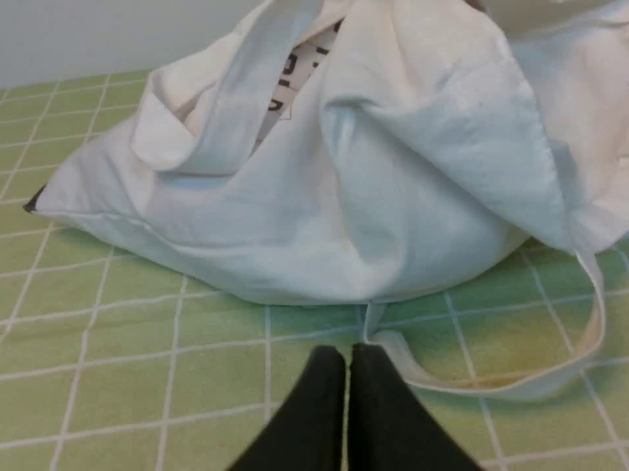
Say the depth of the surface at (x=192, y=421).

The range from the camera to the surface at (x=192, y=421) is 27.2 cm.

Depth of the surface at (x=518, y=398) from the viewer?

Relative to the camera, the surface at (x=518, y=398) sits at a depth of 26.4 cm.

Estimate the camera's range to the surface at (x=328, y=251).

The camera's distance to the surface at (x=328, y=251) comes out to 24.9 cm.

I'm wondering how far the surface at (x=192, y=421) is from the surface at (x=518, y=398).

distance from the surface at (x=518, y=398) to the surface at (x=192, y=421) is roughly 14.8 cm

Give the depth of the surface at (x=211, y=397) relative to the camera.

Measured from the camera, the surface at (x=211, y=397) is 28.1 cm away.

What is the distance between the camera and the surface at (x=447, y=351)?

The camera's distance to the surface at (x=447, y=351) comes out to 28.7 cm.

